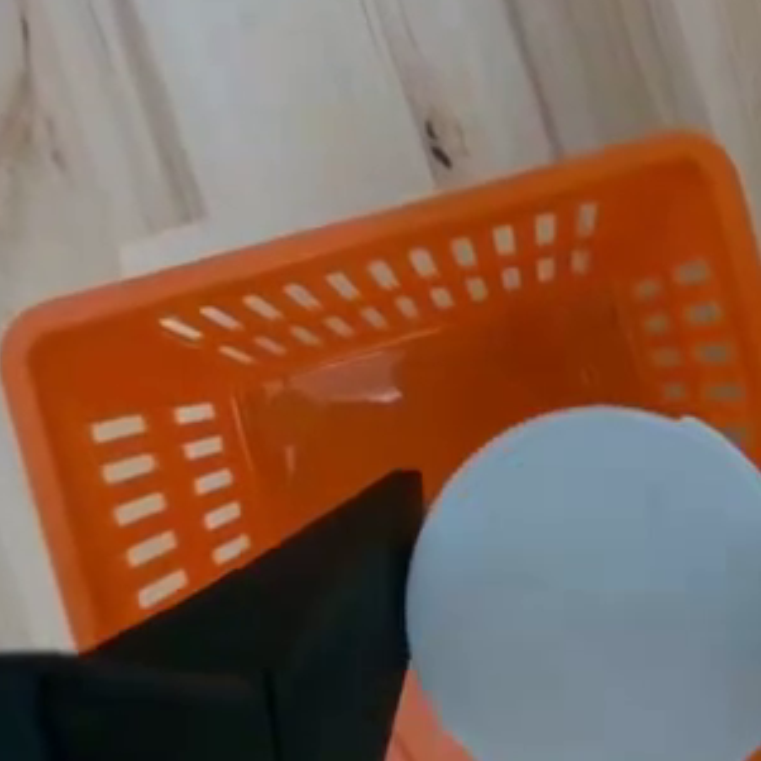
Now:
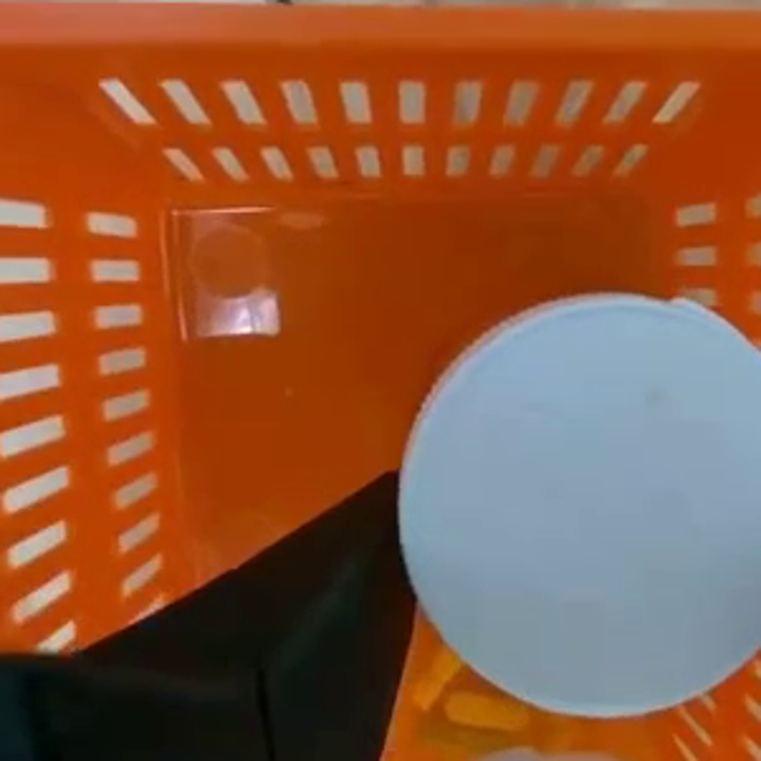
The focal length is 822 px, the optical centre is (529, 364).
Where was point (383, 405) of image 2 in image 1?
hidden
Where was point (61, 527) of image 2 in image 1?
hidden
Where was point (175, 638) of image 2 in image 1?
on the gripper
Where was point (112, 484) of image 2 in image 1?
hidden
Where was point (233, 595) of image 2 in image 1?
on the gripper
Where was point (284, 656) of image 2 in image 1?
on the gripper
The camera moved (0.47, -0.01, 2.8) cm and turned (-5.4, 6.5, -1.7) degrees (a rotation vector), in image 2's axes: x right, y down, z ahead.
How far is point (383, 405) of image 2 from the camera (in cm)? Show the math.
Match in image 1: hidden, so can't triangulate
Depth by eye ~ 14.7 cm
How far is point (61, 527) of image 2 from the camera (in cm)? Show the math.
Match in image 1: hidden, so can't triangulate
Depth by eye ~ 11.2 cm
